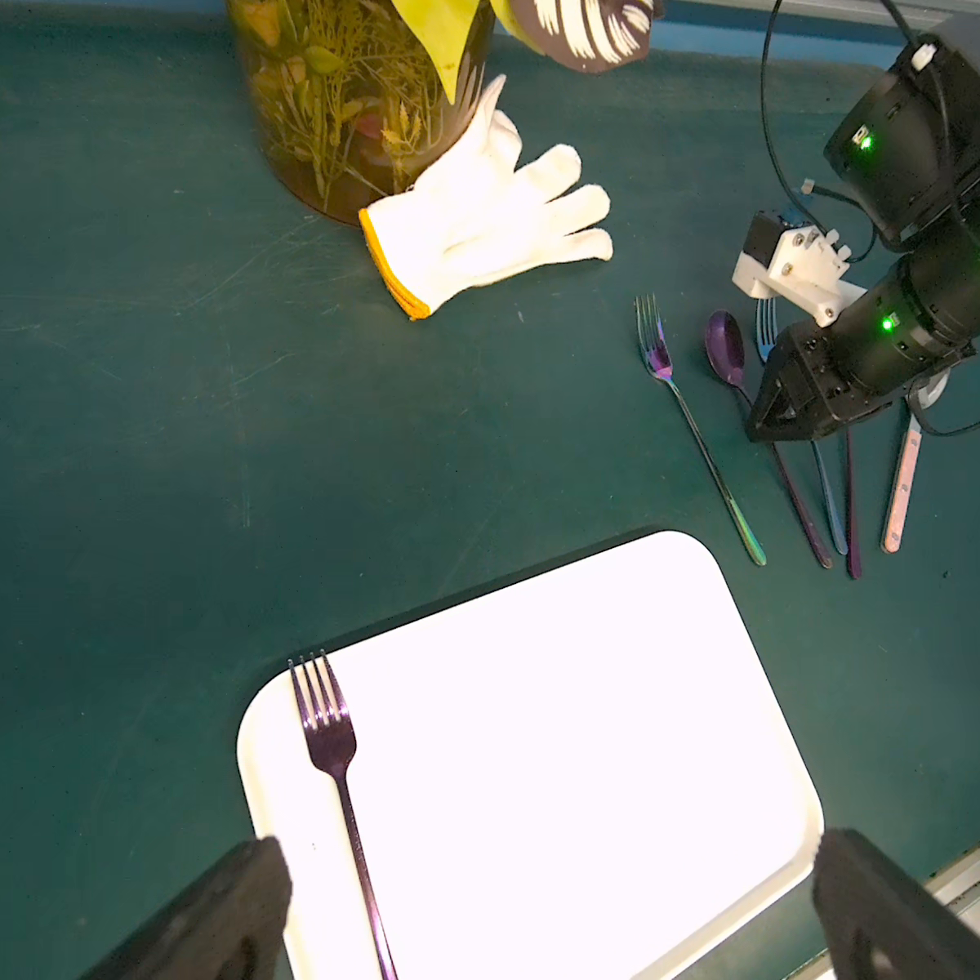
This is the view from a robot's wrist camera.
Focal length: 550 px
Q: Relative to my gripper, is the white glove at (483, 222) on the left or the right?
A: left
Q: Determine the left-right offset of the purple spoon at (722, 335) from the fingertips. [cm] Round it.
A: right: 13 cm
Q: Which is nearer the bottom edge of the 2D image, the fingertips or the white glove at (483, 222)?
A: the fingertips
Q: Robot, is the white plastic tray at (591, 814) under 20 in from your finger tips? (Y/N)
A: Y
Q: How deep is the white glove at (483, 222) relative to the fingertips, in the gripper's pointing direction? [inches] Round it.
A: roughly 15 in
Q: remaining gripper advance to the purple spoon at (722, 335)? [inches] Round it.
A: roughly 15 in
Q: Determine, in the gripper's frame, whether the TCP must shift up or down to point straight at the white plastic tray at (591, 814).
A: down
